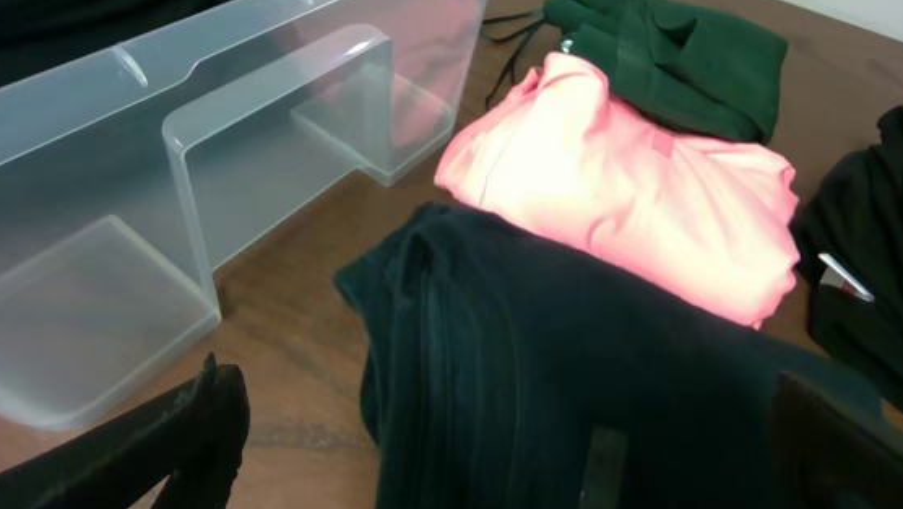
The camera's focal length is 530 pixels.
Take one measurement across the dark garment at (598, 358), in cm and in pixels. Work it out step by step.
Actual span ≈ 17.4 cm
Edge pixels: (369, 358), (822, 358)
Apparent span = 822 - 369 = 453 px
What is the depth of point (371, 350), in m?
0.185
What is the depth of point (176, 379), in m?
0.201
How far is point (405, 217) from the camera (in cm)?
26.9
